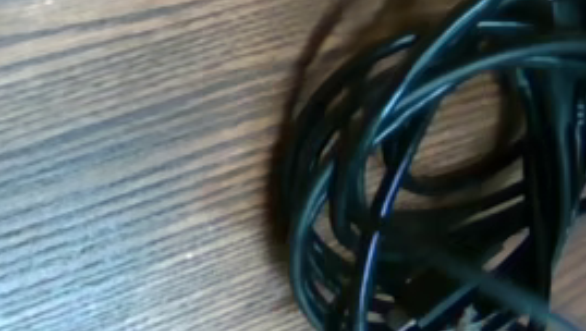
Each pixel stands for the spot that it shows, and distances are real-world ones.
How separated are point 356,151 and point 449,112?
0.05 m

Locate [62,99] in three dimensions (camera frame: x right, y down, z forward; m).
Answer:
(-0.051, -0.015, 0.152)

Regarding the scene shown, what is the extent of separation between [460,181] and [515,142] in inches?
0.90

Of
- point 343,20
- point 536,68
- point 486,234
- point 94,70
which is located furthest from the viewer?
point 486,234

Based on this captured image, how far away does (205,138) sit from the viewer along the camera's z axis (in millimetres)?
175

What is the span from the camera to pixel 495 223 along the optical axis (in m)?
0.23

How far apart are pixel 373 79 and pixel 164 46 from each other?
0.06m

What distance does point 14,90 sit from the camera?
0.479ft

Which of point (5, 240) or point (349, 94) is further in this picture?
point (349, 94)

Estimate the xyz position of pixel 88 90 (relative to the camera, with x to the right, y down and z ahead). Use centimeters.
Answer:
(-4.6, -1.7, 15.5)

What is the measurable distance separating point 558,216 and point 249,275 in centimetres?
9.4

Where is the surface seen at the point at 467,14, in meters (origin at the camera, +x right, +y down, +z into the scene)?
(0.041, -0.037, 0.175)

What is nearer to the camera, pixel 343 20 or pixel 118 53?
pixel 118 53

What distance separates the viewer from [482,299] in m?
0.22

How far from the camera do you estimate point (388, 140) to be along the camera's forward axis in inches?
7.50

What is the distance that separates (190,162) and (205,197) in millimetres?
11

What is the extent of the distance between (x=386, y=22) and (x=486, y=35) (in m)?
0.03

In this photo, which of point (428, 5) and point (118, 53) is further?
point (428, 5)

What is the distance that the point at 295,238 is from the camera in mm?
189

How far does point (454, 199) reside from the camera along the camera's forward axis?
0.23 m

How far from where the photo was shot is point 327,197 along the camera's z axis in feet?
0.63

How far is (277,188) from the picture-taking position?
193mm

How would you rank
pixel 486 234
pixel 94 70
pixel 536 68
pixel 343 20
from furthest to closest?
pixel 486 234
pixel 536 68
pixel 343 20
pixel 94 70
